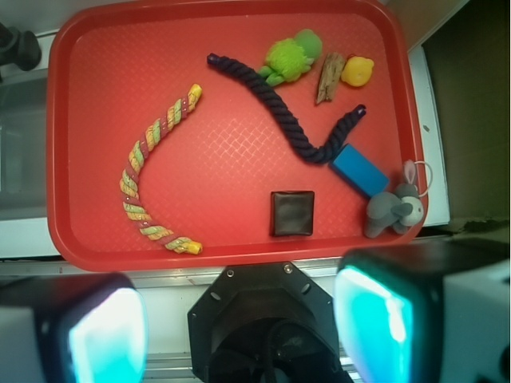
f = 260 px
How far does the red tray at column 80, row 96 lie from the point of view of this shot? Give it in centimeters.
28.8 centimeters

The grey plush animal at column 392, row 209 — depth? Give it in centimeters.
24.7 centimeters

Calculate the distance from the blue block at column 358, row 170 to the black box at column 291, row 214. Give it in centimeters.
8.6 centimeters

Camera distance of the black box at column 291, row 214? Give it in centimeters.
26.4 centimeters

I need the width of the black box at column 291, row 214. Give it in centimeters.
4.2 centimeters

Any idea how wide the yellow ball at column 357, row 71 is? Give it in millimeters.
29 millimeters

